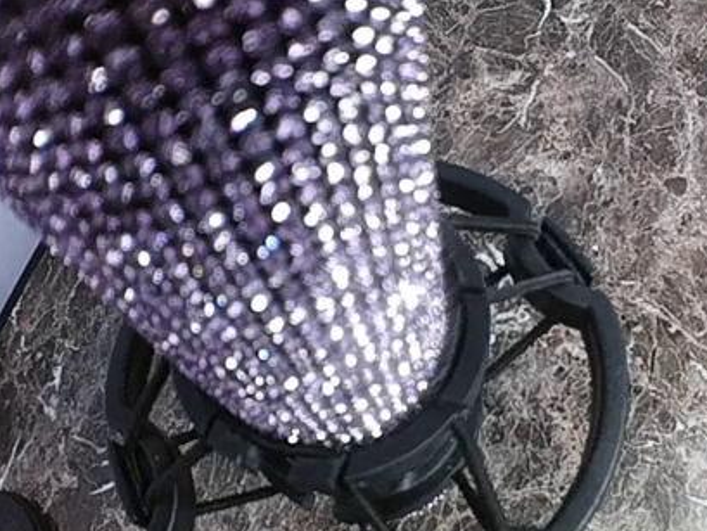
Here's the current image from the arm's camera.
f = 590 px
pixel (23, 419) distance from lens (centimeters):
40.8
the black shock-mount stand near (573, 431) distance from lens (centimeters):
31.5
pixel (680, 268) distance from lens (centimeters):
33.7
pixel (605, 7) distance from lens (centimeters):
44.4
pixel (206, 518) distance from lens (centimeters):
34.4
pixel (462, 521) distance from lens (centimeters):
30.8
